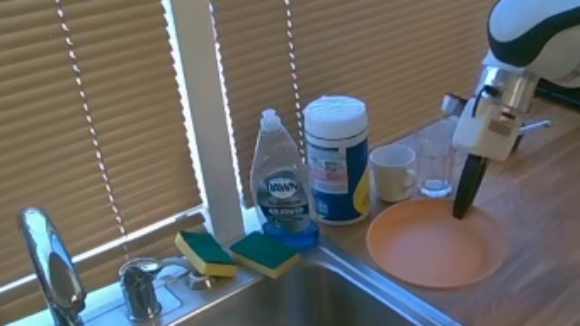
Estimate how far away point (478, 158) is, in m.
0.988
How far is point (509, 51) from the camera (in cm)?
84.4
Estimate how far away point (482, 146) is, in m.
0.946
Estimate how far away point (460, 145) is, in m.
0.921
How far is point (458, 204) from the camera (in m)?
1.014
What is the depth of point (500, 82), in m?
0.959
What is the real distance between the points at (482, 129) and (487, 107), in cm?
3.0
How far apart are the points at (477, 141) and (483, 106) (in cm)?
4.9
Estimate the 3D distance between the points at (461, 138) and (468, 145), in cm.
1.3
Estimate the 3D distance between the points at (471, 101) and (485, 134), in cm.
5.2
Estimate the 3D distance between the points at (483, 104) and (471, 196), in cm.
15.5
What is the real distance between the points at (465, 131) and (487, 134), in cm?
4.6
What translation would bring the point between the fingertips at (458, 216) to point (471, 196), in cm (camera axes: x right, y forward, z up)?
1.9, -1.3, 3.1
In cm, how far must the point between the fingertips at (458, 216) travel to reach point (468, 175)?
6.7
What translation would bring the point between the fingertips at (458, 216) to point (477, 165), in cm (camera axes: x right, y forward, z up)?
2.4, -3.3, 7.6
